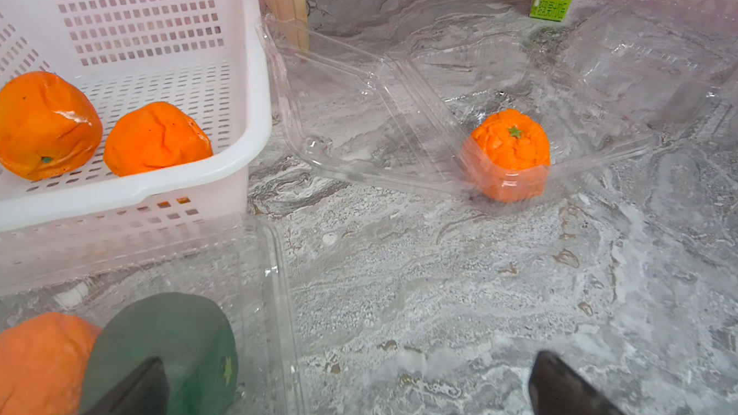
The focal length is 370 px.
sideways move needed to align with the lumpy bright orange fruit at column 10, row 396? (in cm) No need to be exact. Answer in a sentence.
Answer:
With respect to the gripper tips, the lateral displacement of the lumpy bright orange fruit at column 10, row 396 is 14 cm left.
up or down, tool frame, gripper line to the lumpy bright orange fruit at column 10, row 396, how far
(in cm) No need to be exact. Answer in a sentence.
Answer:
Seen from the wrist camera, the lumpy bright orange fruit at column 10, row 396 sits off the gripper axis vertically, at 7 cm down.
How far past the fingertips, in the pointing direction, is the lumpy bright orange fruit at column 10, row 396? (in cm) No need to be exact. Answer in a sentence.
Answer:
Projected onto the approach axis, the distance from the fingertips to the lumpy bright orange fruit at column 10, row 396 comes to 4 cm.
